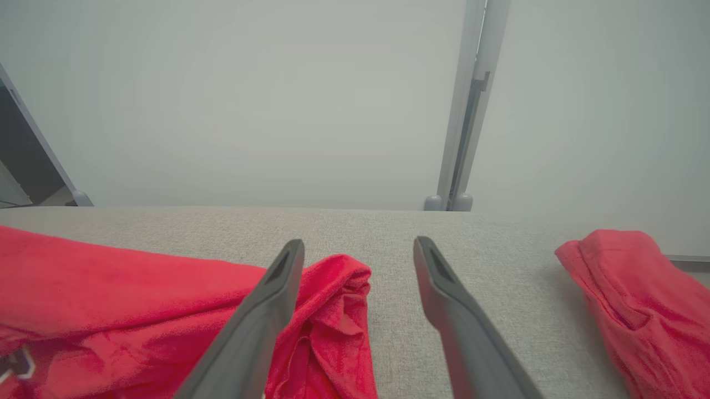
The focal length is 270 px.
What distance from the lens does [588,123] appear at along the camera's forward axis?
1.716ft

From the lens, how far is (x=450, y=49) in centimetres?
47.7

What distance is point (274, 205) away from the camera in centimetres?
69.4

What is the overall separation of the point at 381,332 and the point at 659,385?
0.530 ft

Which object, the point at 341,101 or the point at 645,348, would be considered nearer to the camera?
the point at 645,348

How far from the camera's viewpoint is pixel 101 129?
60.7cm

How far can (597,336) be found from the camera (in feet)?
0.666

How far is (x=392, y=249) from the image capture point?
295 millimetres

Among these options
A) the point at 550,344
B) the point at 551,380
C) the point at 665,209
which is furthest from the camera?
the point at 665,209

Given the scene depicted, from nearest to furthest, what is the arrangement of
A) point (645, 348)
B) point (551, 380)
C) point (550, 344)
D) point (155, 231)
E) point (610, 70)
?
point (645, 348), point (551, 380), point (550, 344), point (155, 231), point (610, 70)

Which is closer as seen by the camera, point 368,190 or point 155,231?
point 155,231

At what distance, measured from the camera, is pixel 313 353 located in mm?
178

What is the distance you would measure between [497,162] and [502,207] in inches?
4.70

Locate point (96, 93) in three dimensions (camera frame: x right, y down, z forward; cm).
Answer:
(-55.3, -27.6, 56.0)

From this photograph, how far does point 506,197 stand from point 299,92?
1.676ft

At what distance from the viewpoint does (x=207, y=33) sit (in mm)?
486

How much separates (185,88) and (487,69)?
0.585 meters

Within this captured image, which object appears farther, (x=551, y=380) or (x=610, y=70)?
(x=610, y=70)

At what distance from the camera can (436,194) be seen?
0.645 meters

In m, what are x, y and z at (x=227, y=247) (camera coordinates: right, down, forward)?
(-0.140, 0.028, 0.298)

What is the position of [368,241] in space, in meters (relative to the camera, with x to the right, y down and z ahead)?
(0.014, 0.021, 0.306)

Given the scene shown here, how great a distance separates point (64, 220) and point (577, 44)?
84.6 centimetres

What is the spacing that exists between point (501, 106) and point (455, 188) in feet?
0.618
